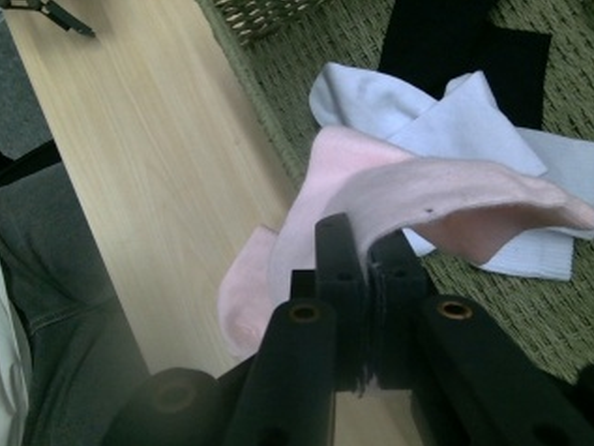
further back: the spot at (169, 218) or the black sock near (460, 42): spot at (169, 218)
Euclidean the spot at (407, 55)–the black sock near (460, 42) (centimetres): 3.7
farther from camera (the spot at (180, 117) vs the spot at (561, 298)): spot at (180, 117)
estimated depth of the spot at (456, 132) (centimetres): 27.1
